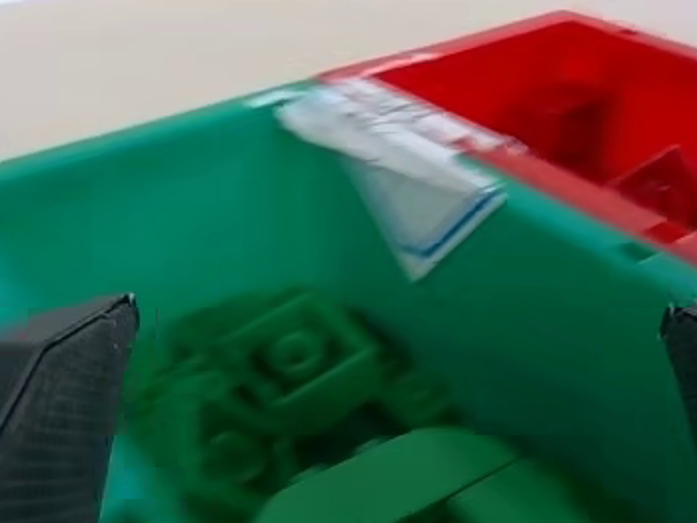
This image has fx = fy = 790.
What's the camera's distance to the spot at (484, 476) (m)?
Close to 0.177 m.
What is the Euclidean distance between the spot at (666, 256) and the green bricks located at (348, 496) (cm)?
My estimate is 8.7 cm.
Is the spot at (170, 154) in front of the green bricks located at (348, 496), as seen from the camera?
no
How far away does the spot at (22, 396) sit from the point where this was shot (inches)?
Its depth is about 2.7 in.
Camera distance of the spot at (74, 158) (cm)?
It's about 20.2 cm away.
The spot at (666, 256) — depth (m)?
It's roughly 0.169 m from the lens.
